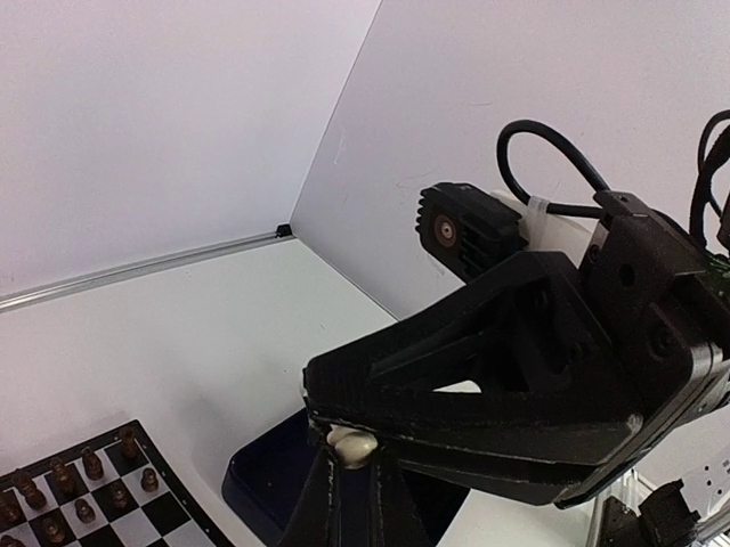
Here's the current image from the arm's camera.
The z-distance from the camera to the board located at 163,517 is 24.6 centimeters.
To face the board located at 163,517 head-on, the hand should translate 15.6 centimeters left and 20.4 centimeters down.
